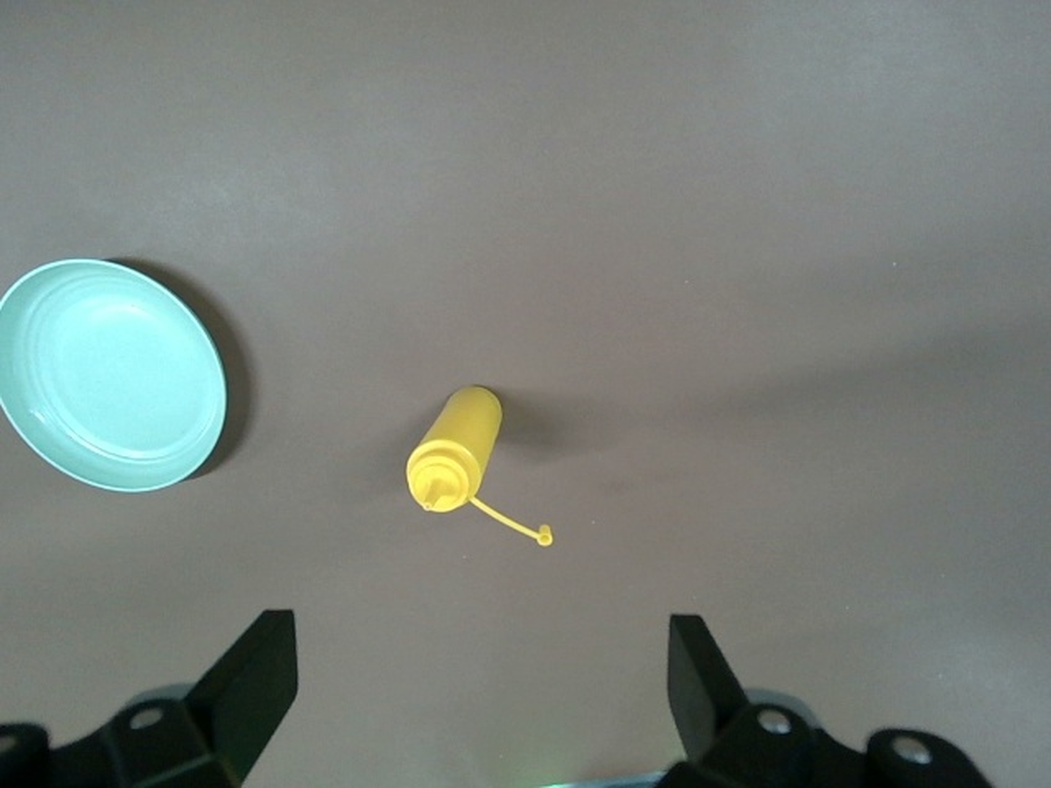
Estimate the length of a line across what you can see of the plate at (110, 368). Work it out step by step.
Physical size ≈ 19.8 cm
Opposite edges: (113, 263), (113, 490)
Apparent size = 490 − 263 = 227 px
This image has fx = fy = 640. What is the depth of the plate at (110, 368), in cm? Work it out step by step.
Depth = focal length × physical size / apparent size = 640 × 19.8 / 227 = 55.8 cm
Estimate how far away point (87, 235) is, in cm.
51.4
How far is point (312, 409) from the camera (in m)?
0.55
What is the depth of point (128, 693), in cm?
65.1
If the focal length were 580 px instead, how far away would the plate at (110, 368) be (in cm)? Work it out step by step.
Depth = focal length × physical size / apparent size = 580 × 19.8 / 227 = 50.6 cm
